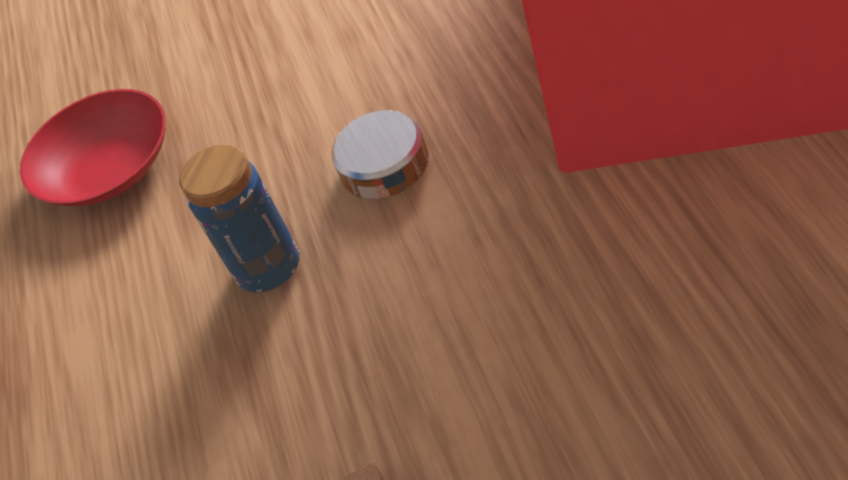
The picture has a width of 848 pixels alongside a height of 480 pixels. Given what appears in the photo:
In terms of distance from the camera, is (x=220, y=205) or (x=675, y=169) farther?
(x=675, y=169)

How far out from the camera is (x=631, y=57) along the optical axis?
85.4 centimetres

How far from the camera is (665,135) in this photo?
920mm

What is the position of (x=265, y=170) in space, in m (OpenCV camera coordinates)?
(-0.152, -0.067, 1.052)

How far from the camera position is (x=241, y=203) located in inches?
34.25

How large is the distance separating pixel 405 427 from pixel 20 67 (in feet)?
2.322

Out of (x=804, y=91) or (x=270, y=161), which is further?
(x=270, y=161)

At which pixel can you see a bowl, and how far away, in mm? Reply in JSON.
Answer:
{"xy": [94, 148], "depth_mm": 1129}

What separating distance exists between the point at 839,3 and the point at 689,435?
33.7cm

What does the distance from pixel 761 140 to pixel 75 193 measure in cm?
65.3

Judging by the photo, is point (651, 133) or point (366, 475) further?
point (651, 133)

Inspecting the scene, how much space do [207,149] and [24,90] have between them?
0.446 meters

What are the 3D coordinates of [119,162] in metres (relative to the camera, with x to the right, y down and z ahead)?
(-0.307, -0.078, 1.106)

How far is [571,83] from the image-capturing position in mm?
876

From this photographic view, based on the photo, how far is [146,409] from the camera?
905mm

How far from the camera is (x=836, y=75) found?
86.6cm

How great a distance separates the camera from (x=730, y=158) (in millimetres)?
922

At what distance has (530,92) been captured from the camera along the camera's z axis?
1.031m
